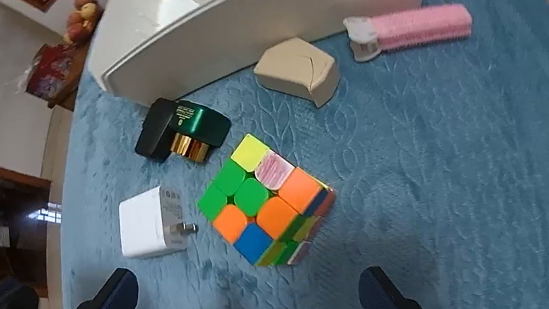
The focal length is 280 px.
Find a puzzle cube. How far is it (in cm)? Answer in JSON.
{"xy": [266, 206], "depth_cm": 15.0}
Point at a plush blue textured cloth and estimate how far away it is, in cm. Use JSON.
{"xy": [464, 157], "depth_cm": 14.4}
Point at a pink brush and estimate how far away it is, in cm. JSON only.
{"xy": [376, 35], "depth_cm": 16.6}
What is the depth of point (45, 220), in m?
1.765
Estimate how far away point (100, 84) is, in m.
0.235
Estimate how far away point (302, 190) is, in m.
0.143
